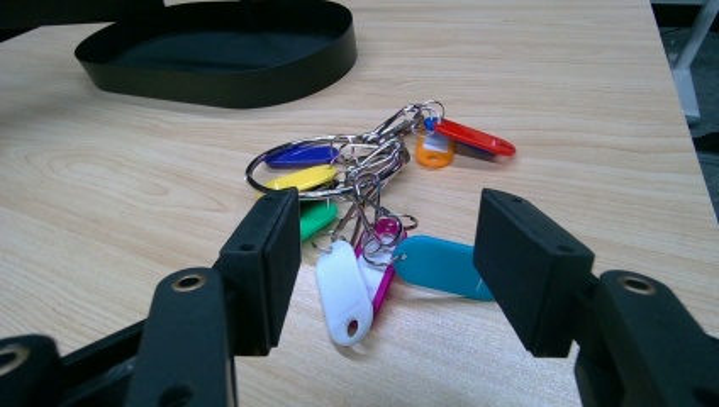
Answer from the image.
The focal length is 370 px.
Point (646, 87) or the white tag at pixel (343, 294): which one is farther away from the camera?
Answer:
Point (646, 87)
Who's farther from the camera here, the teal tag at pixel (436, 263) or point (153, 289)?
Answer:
Point (153, 289)
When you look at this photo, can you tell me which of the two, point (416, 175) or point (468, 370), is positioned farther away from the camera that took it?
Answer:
Point (416, 175)
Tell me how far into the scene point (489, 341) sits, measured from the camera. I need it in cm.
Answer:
13.7 centimetres
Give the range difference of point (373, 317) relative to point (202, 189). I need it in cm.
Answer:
-7.8 centimetres
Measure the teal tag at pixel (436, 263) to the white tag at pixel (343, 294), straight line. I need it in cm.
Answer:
3.9 centimetres
